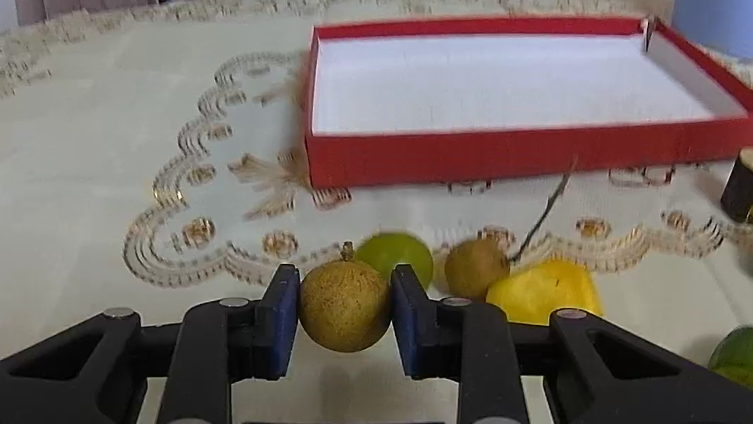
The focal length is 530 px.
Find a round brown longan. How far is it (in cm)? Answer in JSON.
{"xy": [346, 307], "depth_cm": 13.3}
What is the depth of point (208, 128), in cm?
35.6
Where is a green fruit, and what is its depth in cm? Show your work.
Pixel: (409, 250)
Edges: (356, 249), (434, 263)
Span in the image = sqrt((434 - 356)**2 + (263 - 249)**2) = 79 px
True span ~ 3.2 cm
Depth = focal length * true span / span in the image = 530 * 3.2 / 79 = 21.5 cm
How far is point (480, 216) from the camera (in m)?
0.263
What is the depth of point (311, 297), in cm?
13.7
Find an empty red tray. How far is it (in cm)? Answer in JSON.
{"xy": [532, 161], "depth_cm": 27.8}
